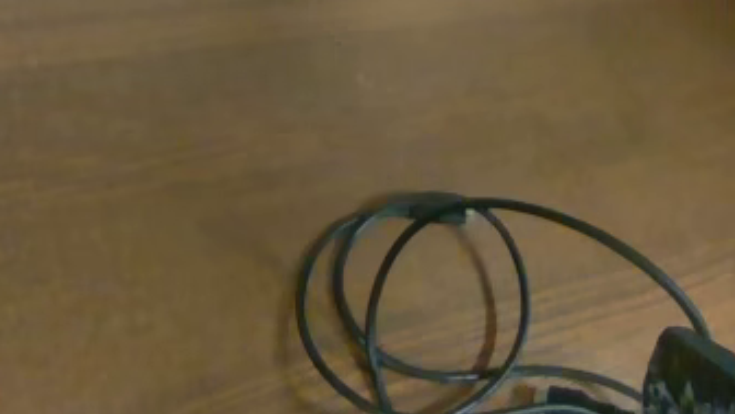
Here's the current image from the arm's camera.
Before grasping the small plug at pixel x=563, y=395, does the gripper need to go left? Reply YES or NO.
NO.
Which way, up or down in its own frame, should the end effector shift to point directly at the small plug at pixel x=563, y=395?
Down.
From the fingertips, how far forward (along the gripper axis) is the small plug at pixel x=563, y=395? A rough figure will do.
25 cm.
